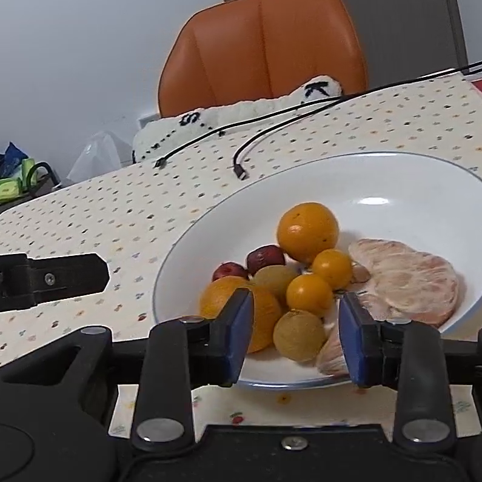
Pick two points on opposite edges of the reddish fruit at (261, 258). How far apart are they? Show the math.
Physical size ≈ 2.4 cm
Endpoints: (246, 263), (283, 252)
Apparent size = sqrt((283 - 246)^2 + (263 - 252)^2) = 39 px
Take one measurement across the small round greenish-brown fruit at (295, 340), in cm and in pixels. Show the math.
Physical size ≈ 2.5 cm
Endpoints: (286, 357), (311, 313)
Apparent size = sqrt((311 - 286)^2 + (357 - 313)^2) = 51 px
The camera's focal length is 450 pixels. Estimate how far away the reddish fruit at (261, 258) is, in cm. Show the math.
Depth = focal length * physical size / apparent size = 450 * 2.4 / 39 = 27.7 cm
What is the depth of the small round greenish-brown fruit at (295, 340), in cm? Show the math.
Depth = focal length * physical size / apparent size = 450 * 2.5 / 51 = 22.1 cm
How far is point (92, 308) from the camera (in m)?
0.323
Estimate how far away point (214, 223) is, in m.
0.316
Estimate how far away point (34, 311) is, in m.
0.338
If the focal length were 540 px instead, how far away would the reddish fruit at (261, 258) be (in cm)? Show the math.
Depth = focal length * physical size / apparent size = 540 * 2.4 / 39 = 33.2 cm
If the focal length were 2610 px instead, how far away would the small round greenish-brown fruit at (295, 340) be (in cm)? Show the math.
Depth = focal length * physical size / apparent size = 2610 * 2.5 / 51 = 127.9 cm
